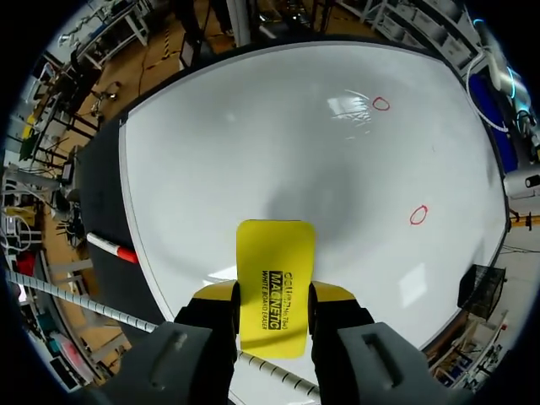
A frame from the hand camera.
the spot at <230, 148> depth value: 0.185 m.
the spot at <167, 267> distance to camera: 0.176 m.
estimated depth of the spot at <291, 236>: 0.107 m.
viewer distance to the spot at <172, 161>: 0.186 m.
depth at the spot at <346, 81>: 0.192 m.
